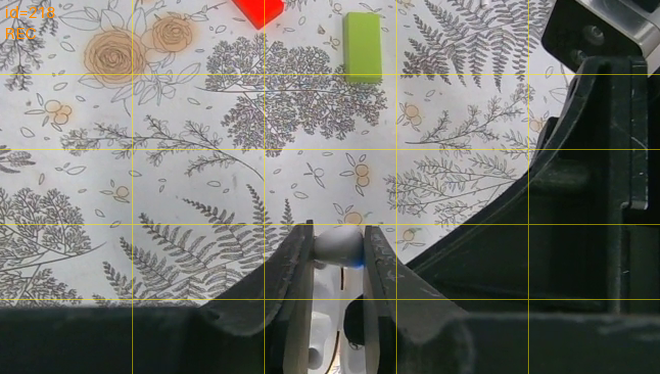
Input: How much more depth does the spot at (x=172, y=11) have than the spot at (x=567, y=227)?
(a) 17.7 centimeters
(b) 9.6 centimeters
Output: (a)
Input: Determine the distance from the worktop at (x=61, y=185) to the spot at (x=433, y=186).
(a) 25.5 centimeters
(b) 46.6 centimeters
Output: (a)
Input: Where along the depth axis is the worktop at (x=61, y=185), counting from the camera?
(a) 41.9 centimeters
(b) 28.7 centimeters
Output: (b)
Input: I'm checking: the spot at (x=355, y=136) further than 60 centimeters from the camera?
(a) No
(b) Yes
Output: (a)
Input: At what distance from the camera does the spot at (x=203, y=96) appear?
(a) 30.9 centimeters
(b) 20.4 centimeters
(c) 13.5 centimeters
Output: (a)
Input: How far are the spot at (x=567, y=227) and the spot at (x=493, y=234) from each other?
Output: 2.2 centimeters
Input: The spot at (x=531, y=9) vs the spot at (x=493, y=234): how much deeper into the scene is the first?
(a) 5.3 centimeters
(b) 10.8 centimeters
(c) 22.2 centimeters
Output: (c)
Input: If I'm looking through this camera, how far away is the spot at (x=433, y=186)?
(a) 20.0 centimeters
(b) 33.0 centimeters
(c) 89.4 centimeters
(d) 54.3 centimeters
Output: (b)
